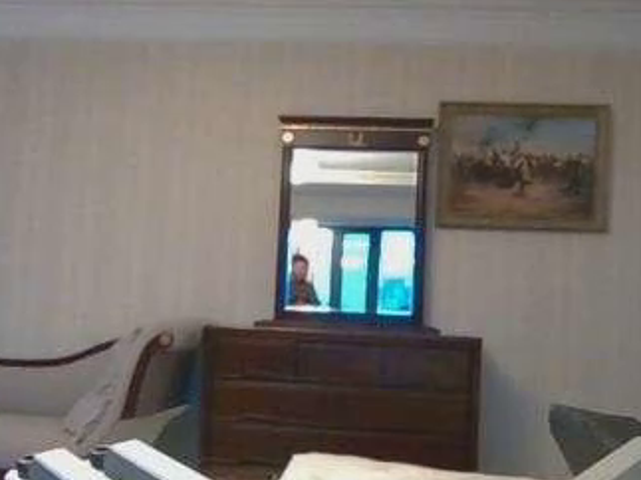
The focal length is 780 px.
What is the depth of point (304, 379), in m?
3.16
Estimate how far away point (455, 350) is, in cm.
312.6
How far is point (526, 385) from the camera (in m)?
3.55
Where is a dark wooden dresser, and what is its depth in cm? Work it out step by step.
Pixel: (387, 395)
Edges: (203, 404), (477, 404)
Size in pixels = 477 − 203 = 274 px
Actual size ≈ 110.3 cm
Depth = focal length × actual size / size in pixels = 780 × 110.3 / 274 = 314.0 cm
